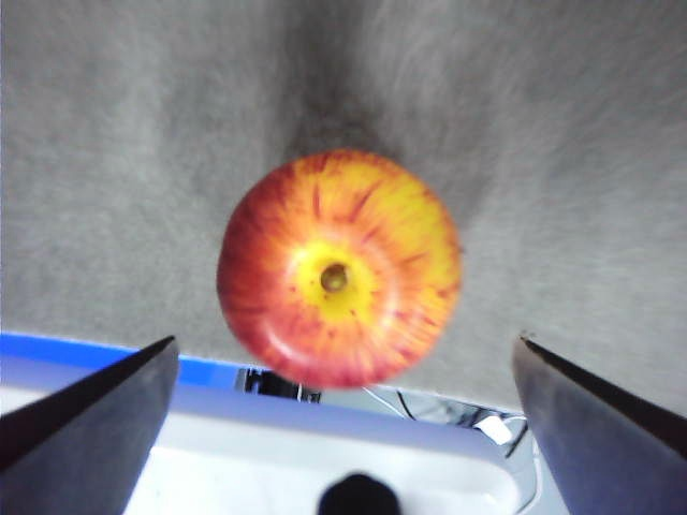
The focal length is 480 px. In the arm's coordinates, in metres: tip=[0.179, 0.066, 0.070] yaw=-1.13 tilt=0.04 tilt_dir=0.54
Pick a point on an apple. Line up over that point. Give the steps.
Apple: at (339, 267)
Going straight down, the gripper lands at: (351, 347)
Error right in the image ≈ -0.004 m
Error up in the image ≈ 0.023 m
Image right, in the arm's axes = (cos(yaw), sin(yaw)) = (cos(-1.13), sin(-1.13)) = (0.427, -0.904)
Image up, in the arm's axes = (-sin(yaw), cos(yaw)) = (0.904, 0.427)
Move = error right × image right + error up × image up = -0.004 × (0.427, -0.904) + 0.023 × (0.904, 0.427) = (0.019, 0.013) m
Target = tip + move = (0.179, 0.066) + (0.019, 0.013) = (0.198, 0.079) m
Distance to move = √(0.019² + 0.013²) = 0.023 m
Lined up already (within 0.02 m)? 0.023 ≥ 0.02, so no
